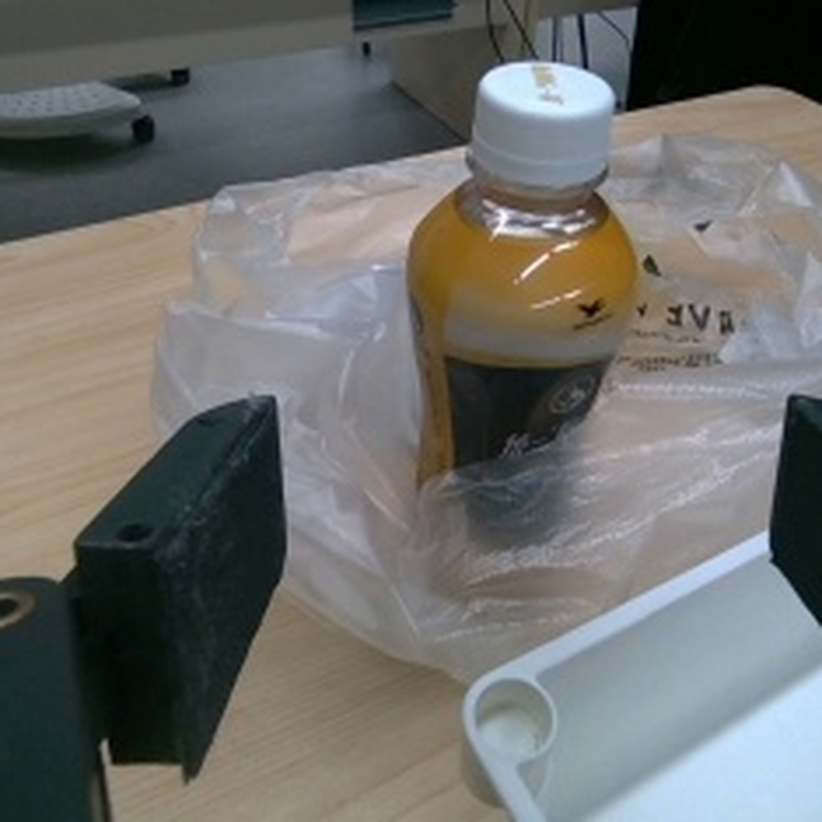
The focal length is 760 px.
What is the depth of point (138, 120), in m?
1.729
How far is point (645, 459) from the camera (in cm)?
18.5
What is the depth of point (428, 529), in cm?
18.4
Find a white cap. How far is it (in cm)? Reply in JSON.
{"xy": [543, 110], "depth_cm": 15.3}
